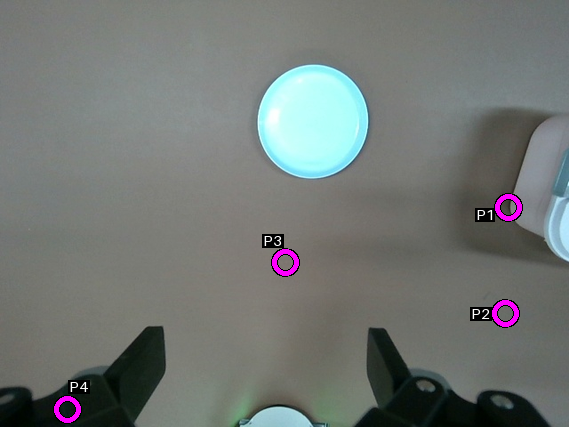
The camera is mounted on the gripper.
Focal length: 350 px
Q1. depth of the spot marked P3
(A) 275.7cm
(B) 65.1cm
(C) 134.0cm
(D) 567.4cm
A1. B

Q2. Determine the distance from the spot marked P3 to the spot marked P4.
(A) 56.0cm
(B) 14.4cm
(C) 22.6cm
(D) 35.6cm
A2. A

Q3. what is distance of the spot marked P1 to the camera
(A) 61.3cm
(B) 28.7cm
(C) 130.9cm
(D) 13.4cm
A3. A

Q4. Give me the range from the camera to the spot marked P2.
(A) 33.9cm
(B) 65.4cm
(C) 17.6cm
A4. B

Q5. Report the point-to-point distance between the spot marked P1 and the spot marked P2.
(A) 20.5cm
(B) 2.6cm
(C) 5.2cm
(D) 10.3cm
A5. A

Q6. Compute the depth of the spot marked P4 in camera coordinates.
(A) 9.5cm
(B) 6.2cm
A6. A

